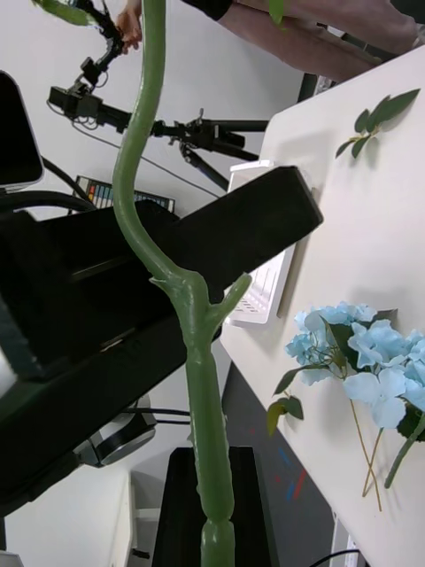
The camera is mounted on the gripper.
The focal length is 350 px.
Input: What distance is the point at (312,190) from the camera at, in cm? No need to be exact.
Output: 76 cm
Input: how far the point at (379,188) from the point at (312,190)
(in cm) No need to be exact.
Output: 20 cm
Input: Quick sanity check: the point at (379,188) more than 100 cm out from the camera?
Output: Nope
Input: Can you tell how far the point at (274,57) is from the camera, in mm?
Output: 2462 mm
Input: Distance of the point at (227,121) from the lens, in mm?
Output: 1182 mm
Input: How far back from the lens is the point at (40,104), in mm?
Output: 2085 mm
